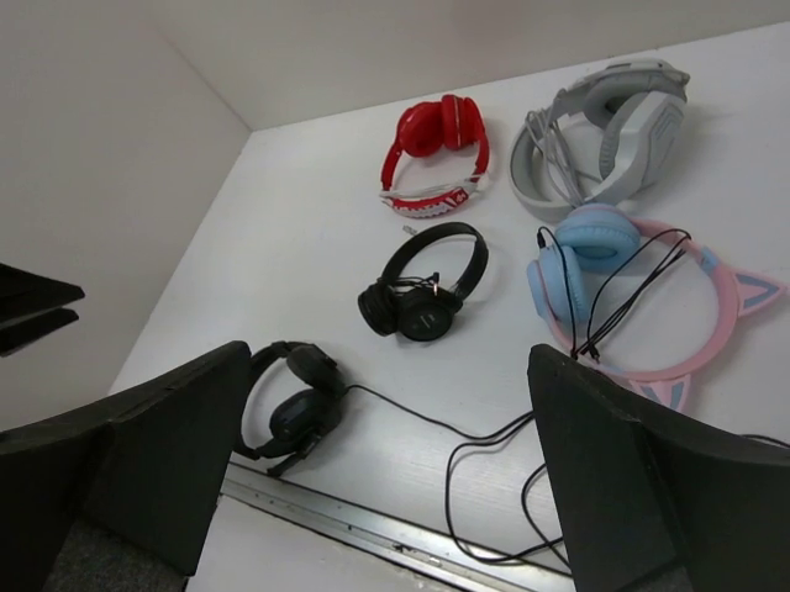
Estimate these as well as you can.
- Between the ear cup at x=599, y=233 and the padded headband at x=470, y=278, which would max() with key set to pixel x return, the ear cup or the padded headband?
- The ear cup.
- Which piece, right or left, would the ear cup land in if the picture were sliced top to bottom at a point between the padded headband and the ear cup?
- Right.
